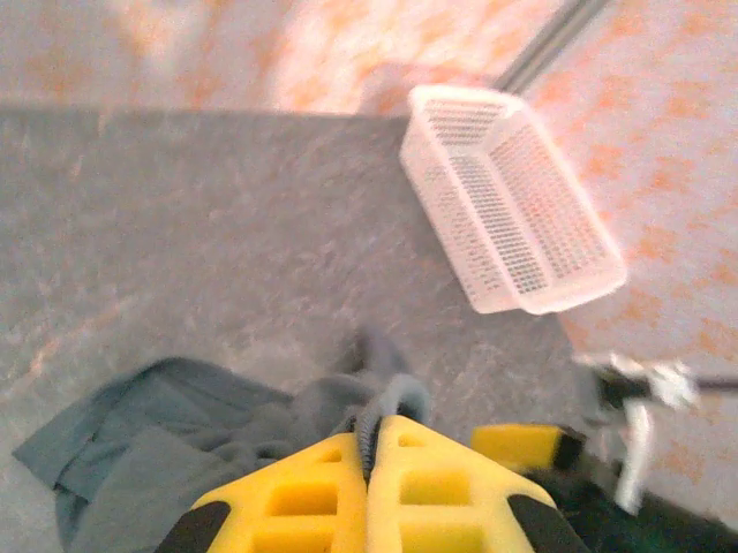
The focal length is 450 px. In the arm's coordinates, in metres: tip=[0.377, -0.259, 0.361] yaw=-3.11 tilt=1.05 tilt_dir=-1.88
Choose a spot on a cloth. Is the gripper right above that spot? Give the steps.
Cloth: at (127, 446)
Going straight down, the gripper lands at: (159, 508)
Gap right in the image ≈ -0.035 m
Gap up in the image ≈ 0.042 m
Image right, in the arm's axes = (cos(yaw), sin(yaw)) = (cos(-3.11), sin(-3.11)) = (-1.000, -0.032)
Image up, in the arm's axes = (-sin(yaw), cos(yaw)) = (0.032, -1.000)
Move = gap right × image right + gap up × image up = -0.035 × (-1.000, -0.032) + 0.042 × (0.032, -1.000) = (0.036, -0.041) m
Target = tip + move = (0.377, -0.259) + (0.036, -0.041) = (0.413, -0.300) m
Distance to move = √(0.036² + (-0.041)²) = 0.055 m
Lined up (within 0.02 m)? 0.055 ≥ 0.02, so no
